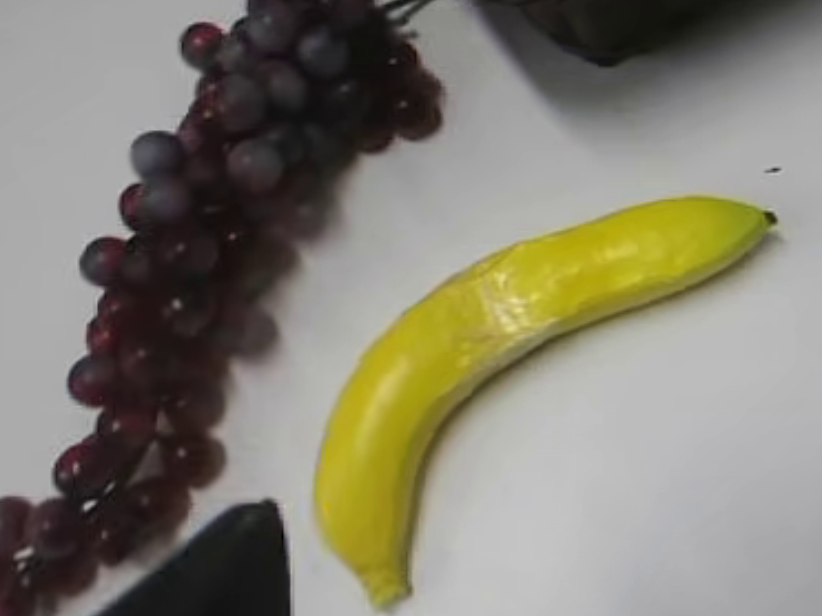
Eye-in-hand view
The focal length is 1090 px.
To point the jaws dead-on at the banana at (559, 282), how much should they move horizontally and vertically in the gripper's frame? The in-plane displacement from the gripper axis to the banana at (559, 282) amounts to 2 millimeters to the right and 55 millimeters down.
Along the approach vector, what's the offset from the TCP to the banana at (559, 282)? Depth-wise, along the approach, the banana at (559, 282) lies in front of the fingers by 237 millimeters.
